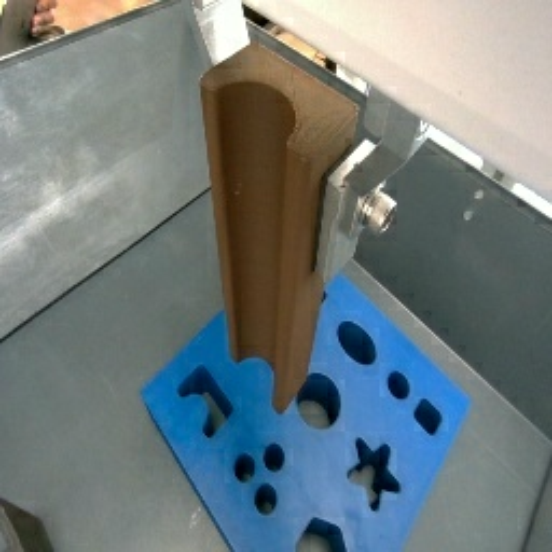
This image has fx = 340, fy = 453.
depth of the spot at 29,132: 40 cm
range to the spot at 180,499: 32 cm
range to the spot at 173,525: 31 cm
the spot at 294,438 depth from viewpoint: 30 cm
